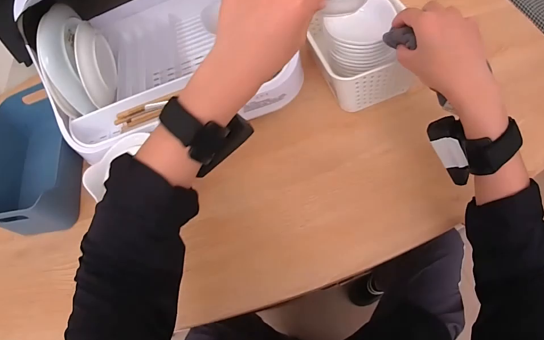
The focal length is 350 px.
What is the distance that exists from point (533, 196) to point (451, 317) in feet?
1.141

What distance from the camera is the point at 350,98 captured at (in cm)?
44.7

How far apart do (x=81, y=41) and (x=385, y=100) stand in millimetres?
438

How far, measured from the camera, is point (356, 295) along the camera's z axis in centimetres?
109.5

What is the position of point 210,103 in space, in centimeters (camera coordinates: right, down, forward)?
(-4.8, -5.1, 26.7)

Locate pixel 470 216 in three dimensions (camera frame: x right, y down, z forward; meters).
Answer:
(0.202, 0.056, 0.319)

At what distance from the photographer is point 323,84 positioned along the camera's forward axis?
0.497 metres

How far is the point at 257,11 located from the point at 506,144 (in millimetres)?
240

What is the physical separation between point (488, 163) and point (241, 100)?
0.708ft

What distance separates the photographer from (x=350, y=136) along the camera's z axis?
0.457 m

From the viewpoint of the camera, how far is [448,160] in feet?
1.047

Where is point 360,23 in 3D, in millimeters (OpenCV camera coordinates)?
(120, -194, 429)

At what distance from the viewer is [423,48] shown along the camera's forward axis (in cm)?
29.3

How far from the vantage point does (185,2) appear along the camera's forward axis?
0.560 m

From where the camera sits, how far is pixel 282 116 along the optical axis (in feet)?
1.605

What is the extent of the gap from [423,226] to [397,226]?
3.1cm

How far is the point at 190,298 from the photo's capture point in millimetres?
394
